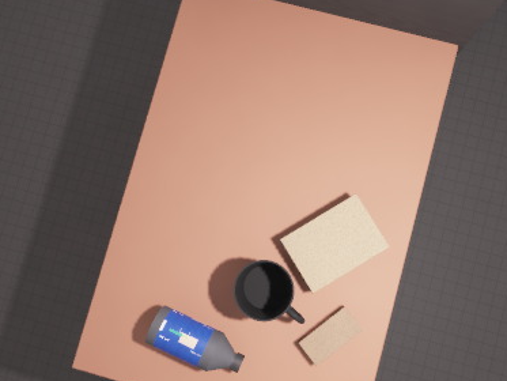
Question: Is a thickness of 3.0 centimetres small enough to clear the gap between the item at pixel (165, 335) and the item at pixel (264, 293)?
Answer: yes

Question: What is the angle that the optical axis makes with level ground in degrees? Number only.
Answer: 81

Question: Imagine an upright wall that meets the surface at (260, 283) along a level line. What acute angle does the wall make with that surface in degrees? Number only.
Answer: 90

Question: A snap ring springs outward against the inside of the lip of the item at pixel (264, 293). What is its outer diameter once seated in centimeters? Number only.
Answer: 8.7

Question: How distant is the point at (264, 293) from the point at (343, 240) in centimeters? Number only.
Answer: 16.3

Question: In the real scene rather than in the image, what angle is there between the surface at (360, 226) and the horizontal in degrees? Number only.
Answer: 0

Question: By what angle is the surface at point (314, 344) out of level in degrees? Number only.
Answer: 0

